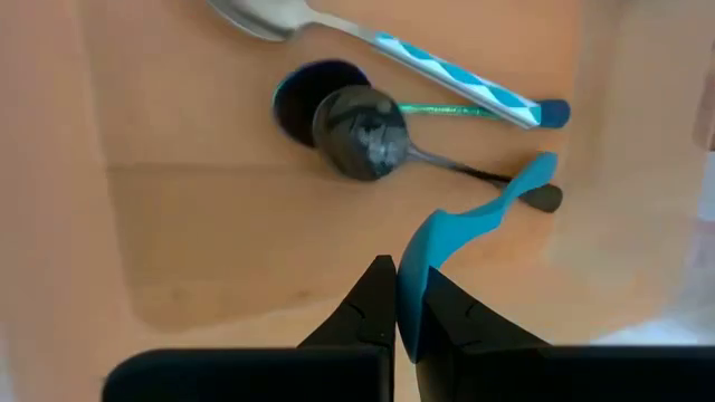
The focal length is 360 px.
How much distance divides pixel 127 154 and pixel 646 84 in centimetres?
29.5

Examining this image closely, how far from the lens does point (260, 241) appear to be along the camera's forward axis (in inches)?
5.96

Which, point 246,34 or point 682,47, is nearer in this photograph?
point 246,34

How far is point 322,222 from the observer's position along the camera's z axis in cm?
16.1

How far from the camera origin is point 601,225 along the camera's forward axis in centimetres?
25.0

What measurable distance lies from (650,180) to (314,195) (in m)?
0.257

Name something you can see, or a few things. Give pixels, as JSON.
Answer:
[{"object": "blue wavy utensil handle", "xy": [475, 218]}]

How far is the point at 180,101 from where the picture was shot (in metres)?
0.127

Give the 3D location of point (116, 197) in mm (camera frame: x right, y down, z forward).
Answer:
(-84, -3, 124)

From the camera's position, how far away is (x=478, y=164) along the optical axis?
0.191 m

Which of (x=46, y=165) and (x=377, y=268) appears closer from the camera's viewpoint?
(x=377, y=268)

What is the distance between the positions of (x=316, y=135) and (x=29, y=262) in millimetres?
106

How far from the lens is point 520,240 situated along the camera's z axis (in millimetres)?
218

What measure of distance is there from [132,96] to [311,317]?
11.6cm

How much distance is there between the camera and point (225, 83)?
0.434 feet

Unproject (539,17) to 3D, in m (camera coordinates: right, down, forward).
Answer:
(0.092, -0.097, 0.185)

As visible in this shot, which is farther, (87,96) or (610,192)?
(610,192)

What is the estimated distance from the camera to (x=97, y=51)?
4.43 inches
